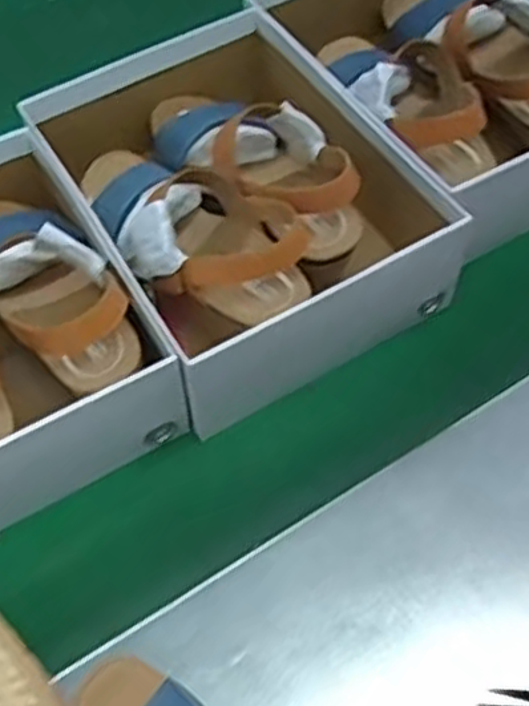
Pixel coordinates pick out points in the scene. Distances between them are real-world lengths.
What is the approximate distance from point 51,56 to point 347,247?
520mm

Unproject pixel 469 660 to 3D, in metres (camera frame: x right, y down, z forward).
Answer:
(0.127, 0.190, 0.560)

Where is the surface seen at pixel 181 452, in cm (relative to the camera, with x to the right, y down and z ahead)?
(-6.2, 7.4, 65.2)

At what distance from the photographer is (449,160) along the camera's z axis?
69.6 centimetres

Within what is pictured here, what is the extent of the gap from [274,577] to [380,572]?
0.071 m

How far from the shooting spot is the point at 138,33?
0.956 meters

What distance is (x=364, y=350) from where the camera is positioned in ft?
2.240

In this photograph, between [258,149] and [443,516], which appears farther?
[258,149]

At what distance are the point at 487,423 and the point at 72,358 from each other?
0.298m

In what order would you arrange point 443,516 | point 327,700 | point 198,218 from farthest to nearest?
point 198,218 > point 443,516 > point 327,700

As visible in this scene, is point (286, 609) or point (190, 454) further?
point (190, 454)

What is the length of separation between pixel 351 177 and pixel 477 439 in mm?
209

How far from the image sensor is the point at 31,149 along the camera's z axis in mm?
697

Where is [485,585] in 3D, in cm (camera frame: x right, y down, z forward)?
(14.4, 15.1, 58.7)

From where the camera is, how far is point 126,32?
955 mm

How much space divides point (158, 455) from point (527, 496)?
0.264 meters

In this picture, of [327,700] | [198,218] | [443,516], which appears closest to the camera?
[327,700]

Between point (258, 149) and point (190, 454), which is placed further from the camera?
point (258, 149)

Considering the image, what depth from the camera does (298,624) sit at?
0.564 meters

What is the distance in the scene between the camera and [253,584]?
568 millimetres

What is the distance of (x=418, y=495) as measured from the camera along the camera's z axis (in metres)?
0.611

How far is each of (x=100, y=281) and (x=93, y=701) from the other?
0.887ft

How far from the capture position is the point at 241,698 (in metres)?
0.544
